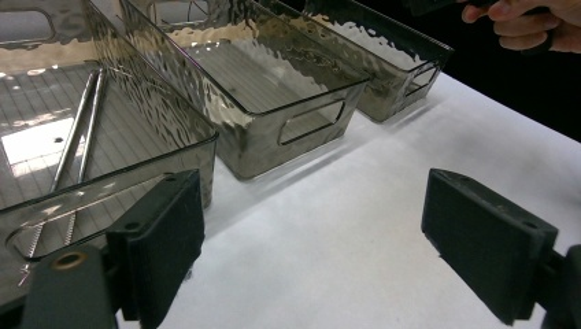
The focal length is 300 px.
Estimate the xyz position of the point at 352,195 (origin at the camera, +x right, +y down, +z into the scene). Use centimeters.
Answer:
(6.0, 2.9, 28.7)

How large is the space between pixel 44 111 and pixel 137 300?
0.991 ft

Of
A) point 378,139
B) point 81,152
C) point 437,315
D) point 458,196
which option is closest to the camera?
point 458,196

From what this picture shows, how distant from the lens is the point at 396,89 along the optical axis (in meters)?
0.35

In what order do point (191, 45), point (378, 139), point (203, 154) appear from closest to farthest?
point (203, 154), point (378, 139), point (191, 45)

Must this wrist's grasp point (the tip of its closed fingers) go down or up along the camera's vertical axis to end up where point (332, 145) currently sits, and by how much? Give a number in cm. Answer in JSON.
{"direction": "up", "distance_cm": 2.9}

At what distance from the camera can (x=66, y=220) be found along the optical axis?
0.21m

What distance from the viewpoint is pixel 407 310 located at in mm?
217

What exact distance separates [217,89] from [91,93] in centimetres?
16.7

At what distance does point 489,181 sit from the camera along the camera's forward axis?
1.143 ft

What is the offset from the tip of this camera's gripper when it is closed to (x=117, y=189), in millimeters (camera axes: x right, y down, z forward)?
(-105, 6, 49)

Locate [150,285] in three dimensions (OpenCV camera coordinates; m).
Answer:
(-0.031, 0.027, 0.065)

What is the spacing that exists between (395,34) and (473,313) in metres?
0.40

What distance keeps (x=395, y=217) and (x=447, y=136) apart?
18.9cm

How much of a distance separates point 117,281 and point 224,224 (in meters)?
0.17

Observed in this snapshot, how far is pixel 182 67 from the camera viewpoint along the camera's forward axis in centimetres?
27.1

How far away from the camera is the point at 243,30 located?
16.79 inches

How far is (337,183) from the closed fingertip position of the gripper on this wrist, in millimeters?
186

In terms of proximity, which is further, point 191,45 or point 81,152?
point 191,45

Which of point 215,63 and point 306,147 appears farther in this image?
point 215,63

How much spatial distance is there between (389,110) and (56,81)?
0.38m

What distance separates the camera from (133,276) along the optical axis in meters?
0.06

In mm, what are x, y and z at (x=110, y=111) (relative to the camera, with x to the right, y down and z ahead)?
(-181, -53, 296)

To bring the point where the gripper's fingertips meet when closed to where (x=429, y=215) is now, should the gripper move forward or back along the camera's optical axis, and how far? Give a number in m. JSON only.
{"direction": "back", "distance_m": 0.022}

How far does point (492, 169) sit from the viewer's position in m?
0.37

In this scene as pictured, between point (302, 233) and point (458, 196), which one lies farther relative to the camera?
point (302, 233)

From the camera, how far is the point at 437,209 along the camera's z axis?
0.287 ft
